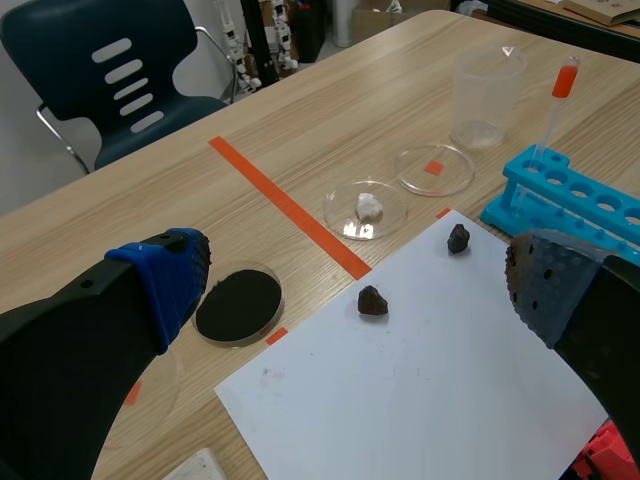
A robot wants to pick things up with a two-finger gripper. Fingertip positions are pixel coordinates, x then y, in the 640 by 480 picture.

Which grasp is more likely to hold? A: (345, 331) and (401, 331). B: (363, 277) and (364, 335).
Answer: B

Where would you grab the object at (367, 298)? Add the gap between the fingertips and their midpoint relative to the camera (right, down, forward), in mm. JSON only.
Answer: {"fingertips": [[346, 305], [399, 305]], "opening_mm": 47, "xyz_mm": [44, 52, 354]}

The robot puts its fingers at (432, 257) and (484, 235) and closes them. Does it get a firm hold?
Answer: Yes

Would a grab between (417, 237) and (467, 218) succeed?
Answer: No

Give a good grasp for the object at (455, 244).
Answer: [[436, 239], [478, 248]]

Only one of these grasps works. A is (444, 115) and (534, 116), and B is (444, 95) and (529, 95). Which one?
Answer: B

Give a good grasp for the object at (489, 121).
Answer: [[446, 81], [527, 88]]

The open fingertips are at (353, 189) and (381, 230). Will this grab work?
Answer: Yes

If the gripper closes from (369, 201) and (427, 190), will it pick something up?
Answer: No

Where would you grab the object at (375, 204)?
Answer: [[346, 209], [391, 207]]

